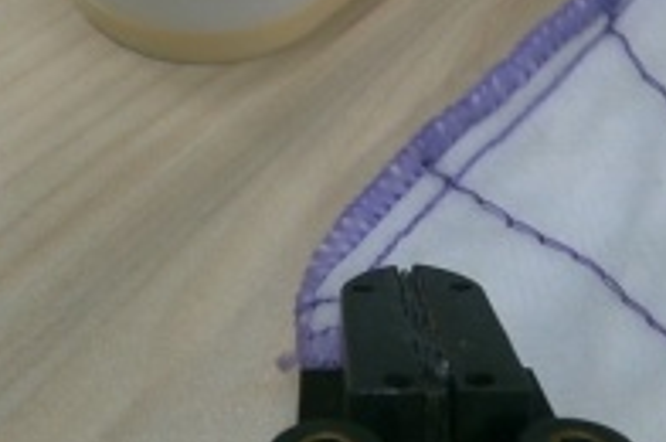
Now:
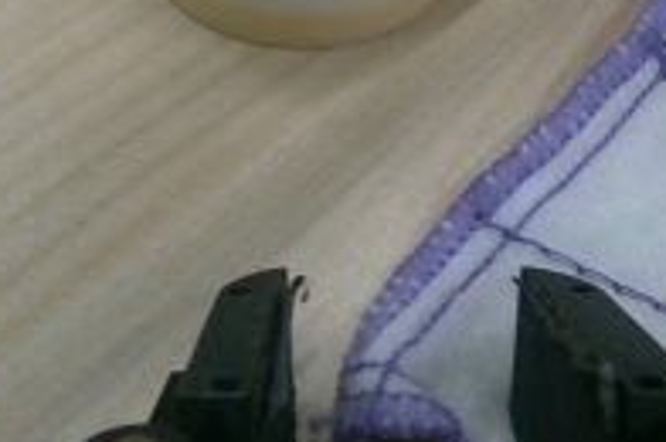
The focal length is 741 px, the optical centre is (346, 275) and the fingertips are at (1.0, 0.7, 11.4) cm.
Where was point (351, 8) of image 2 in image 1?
[254, 26]
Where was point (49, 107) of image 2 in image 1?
out of view
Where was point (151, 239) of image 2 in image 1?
[85, 225]
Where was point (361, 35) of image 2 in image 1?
[263, 50]
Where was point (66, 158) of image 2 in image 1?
[9, 162]
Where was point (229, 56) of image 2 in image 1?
[149, 72]
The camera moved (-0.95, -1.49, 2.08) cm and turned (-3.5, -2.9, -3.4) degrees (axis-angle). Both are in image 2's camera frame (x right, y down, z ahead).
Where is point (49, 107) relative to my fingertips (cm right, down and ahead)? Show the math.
In image 1: out of view, so can't triangulate
Estimated depth ≈ 13.1 cm
Right of the camera = (x − centre x) × depth / focal length = (49 − 346) × 13.1 / 741 = -5.3 cm
Down from the camera = (y − centre y) × depth / focal length = (107 − 275) × 13.1 / 741 = -3.0 cm
From the fingertips = (right, down, depth) − fingertips = (-5.3, -3.0, 13.1) − (1.0, 0.7, 11.4) = (-6.3, -3.7, 1.7) cm
Would the fingertips close on that exact spot? no
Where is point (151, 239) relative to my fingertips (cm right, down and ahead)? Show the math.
In image 1: (85, 225)
Lens distortion: small
Corrected for the turn = (85, 225) rotated by (3.5, 2.9, 3.4) degrees = (130, 166)
Shift in y = 166 − 239 = -73 px
Pixels from centre = 166 − 275 = -109 px
Depth = (focal length × move down − pixels from centre × move ahead) / shift = (741 × (-1.49) − (-109) × 2.08) / (-73) = (-1104.09 − (-226.72)) / (-73) = -877.37 / (-73) = 12.0 cm
Right of the camera = (x − centre x) × depth / focal length = (151 − 346) × 12.0 / 741 = -3.2 cm
Down from the camera = (y − centre y) × depth / focal length = (239 − 275) × 12.0 / 741 = -0.6 cm
From the fingertips = (right, down, depth) − fingertips = (-3.2, -0.6, 12.0) − (1.0, 0.7, 11.4) = (-4.2, -1.3, 0.6) cm
Would the fingertips close on that exact spot? maybe
